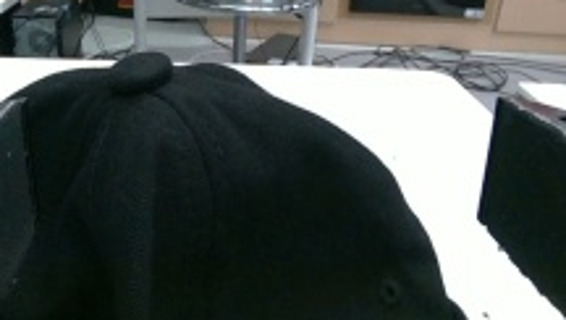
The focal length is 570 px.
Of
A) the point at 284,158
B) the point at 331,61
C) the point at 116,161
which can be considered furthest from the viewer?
the point at 331,61

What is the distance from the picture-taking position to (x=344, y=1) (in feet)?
8.855

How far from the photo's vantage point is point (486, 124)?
0.454m

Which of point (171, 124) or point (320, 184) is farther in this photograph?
point (320, 184)

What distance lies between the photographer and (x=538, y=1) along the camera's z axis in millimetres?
2738

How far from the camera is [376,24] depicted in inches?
108.70

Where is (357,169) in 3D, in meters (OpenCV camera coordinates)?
(0.020, 0.002, 0.162)

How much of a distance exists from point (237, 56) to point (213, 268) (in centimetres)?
124.8

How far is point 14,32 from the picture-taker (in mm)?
1658

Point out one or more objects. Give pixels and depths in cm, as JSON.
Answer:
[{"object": "cap", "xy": [221, 237], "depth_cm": 13.4}]

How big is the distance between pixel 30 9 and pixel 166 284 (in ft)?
6.028

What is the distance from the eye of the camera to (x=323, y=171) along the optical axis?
15.4cm

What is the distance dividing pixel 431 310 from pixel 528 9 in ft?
9.484

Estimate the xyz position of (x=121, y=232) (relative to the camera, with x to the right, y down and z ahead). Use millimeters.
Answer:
(-33, 15, 115)

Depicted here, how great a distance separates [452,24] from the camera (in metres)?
2.775

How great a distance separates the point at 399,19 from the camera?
9.035 ft

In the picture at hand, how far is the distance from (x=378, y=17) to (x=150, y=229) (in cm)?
276.1

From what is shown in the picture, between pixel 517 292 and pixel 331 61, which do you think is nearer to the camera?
pixel 517 292
